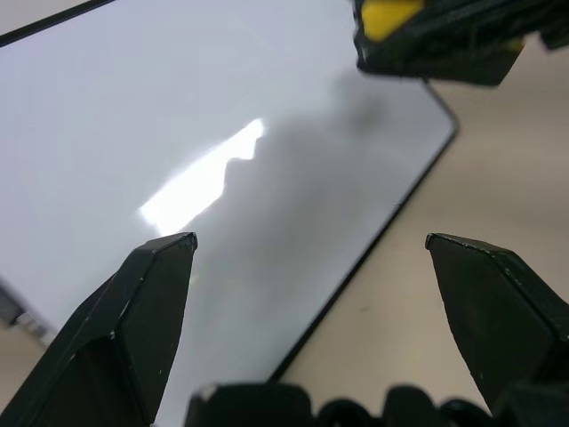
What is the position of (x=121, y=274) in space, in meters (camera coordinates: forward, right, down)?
(0.070, -0.033, 0.012)

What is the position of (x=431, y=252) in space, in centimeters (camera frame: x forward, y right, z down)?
(10.4, 4.4, 1.1)

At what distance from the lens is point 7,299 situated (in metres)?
0.123

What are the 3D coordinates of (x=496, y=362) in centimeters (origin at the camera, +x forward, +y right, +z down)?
(7.2, 4.4, 3.0)

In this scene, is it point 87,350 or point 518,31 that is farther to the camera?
point 518,31

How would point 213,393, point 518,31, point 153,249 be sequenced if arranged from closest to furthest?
point 213,393 < point 153,249 < point 518,31

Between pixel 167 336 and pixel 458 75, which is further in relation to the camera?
pixel 458 75

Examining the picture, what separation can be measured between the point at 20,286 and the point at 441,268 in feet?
0.498

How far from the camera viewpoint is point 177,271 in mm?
87

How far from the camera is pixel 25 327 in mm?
128

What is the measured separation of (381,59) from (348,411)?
119 millimetres

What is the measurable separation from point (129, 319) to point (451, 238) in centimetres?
8.1

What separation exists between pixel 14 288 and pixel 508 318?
0.165 metres

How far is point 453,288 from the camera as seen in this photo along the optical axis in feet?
0.292

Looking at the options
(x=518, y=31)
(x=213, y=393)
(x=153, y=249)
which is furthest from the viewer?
(x=518, y=31)

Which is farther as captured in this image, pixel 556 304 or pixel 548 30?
pixel 548 30

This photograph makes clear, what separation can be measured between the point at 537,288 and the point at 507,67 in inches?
3.97

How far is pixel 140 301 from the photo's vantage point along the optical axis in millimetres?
66

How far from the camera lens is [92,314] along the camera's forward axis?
61 mm

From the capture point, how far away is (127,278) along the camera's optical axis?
68mm

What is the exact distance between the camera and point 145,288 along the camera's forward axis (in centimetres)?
6.7

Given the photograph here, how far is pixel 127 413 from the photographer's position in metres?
0.066

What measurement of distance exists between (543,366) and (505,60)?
110 millimetres
